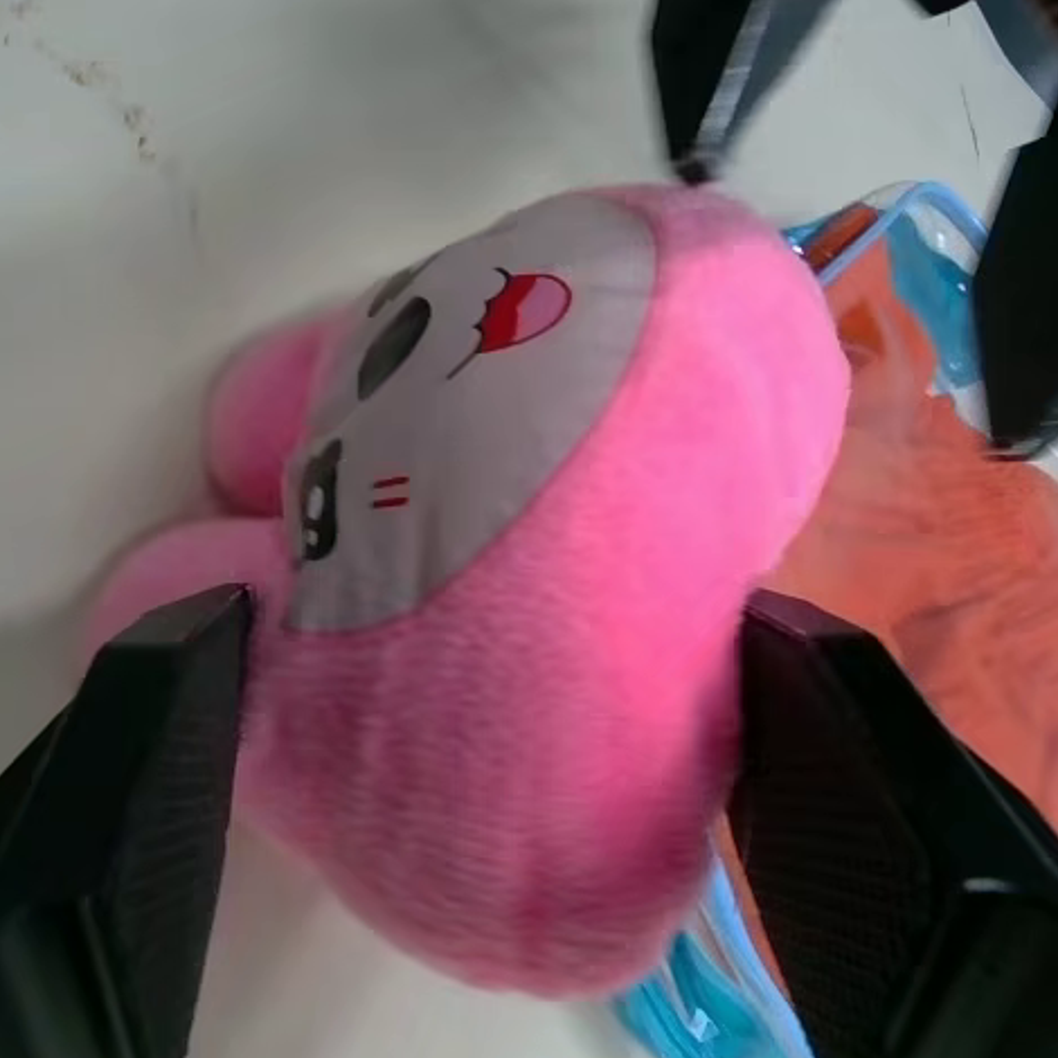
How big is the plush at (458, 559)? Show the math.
Physical span ~ 8.1 cm
Opposite edges: (349, 905), (574, 193)
Span in pixels = sqrt((574 - 349)**2 + (905 - 193)**2) = 747 px
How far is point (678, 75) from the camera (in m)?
0.099
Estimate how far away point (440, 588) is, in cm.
7.9
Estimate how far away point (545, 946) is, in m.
0.079
